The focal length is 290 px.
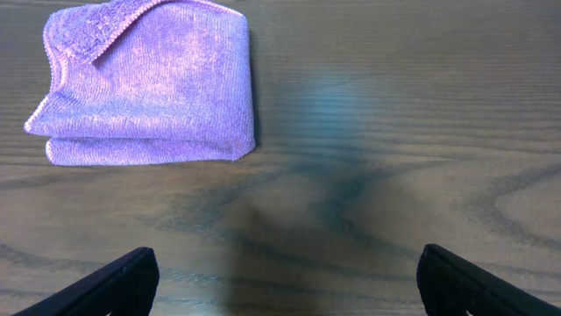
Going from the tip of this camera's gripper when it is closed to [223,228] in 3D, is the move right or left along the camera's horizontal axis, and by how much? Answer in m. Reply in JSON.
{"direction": "left", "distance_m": 0.040}

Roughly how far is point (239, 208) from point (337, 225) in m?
0.07

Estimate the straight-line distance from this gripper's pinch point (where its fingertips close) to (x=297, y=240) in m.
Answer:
0.10

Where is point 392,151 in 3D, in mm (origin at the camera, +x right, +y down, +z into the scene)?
(83, -6, 218)

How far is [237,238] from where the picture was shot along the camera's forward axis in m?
0.19

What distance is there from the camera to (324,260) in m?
0.19

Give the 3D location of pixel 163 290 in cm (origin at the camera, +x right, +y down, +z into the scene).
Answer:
(-7.6, 8.3, 18.0)

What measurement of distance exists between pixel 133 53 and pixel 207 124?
81 mm

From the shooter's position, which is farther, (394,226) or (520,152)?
(520,152)

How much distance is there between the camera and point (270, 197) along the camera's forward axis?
204 millimetres

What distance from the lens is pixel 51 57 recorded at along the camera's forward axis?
198 mm

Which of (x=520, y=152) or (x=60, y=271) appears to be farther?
(x=520, y=152)

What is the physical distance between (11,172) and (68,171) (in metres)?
0.04

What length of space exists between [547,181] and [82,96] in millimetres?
345

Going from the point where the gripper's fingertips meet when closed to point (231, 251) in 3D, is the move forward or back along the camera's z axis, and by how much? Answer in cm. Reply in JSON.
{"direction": "forward", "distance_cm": 9.4}

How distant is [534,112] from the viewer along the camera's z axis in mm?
230

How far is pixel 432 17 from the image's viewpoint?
10.81 inches

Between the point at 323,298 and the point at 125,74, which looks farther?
the point at 125,74

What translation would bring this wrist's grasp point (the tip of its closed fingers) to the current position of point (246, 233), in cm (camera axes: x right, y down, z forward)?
(-2.4, 1.7, 9.8)

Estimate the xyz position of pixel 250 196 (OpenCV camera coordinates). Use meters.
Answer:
(-0.024, 0.027, 0.204)

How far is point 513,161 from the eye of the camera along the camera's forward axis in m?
0.21

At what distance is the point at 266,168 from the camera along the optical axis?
213 mm

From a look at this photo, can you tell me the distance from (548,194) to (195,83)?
265mm

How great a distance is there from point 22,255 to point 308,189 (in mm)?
198

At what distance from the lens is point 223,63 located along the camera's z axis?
203 millimetres

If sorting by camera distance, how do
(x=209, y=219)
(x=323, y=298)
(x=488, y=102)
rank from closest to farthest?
(x=323, y=298) → (x=209, y=219) → (x=488, y=102)

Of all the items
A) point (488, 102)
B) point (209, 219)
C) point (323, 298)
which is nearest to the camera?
point (323, 298)
